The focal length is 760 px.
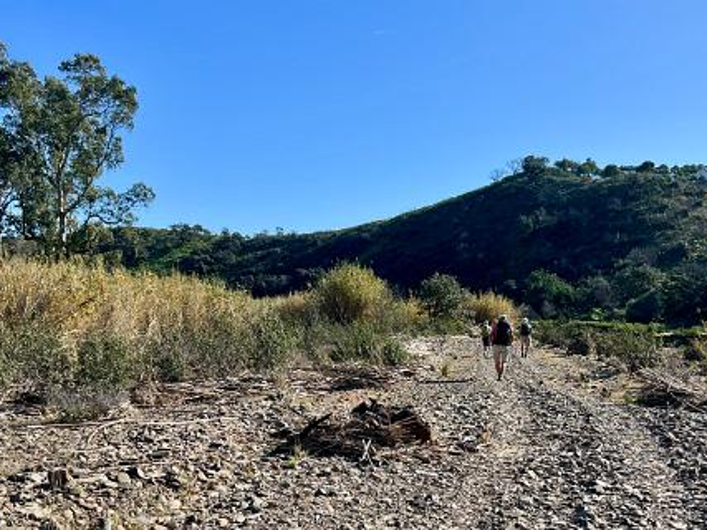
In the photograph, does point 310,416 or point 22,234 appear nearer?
point 310,416

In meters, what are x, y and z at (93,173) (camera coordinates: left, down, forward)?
(11.25, -3.98, 33.30)

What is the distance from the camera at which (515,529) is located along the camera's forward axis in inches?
188

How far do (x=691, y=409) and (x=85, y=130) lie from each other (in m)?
28.9

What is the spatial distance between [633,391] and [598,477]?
6.60 metres

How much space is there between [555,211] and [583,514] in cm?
7569

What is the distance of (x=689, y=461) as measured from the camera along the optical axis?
663cm

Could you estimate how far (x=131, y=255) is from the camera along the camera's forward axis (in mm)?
38296

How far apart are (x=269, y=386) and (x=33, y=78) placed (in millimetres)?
26733

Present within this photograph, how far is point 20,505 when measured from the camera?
4.46 m

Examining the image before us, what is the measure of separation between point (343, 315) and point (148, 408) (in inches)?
537

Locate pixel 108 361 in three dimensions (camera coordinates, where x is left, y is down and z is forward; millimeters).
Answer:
(2774, 1099, 8707)

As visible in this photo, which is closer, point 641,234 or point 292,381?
point 292,381

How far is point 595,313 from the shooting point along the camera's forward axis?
47583 millimetres

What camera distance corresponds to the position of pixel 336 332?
1621cm

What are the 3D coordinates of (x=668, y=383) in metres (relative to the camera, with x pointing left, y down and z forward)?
(-5.00, 1.88, 11.94)

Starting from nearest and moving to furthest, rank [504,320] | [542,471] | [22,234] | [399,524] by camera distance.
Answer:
[399,524] → [542,471] → [504,320] → [22,234]

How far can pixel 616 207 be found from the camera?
2928 inches

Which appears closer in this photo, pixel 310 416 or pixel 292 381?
pixel 310 416

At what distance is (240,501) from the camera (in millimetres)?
5162

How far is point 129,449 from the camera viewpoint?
6104 millimetres

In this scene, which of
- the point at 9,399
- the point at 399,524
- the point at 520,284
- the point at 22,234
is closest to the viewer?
the point at 399,524

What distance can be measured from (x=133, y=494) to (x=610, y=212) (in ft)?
243
